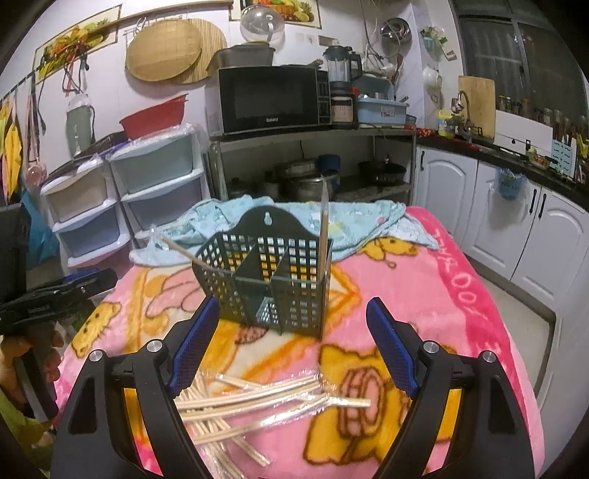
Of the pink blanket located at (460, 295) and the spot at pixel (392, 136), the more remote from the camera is the spot at pixel (392, 136).
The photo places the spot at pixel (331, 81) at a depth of 33.4 in.
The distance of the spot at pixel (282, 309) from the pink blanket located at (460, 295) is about 12.3 in.
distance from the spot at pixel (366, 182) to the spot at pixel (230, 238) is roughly 46.8 in
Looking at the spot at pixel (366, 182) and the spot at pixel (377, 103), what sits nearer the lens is the spot at pixel (377, 103).
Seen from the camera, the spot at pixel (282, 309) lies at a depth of 11.0 in.
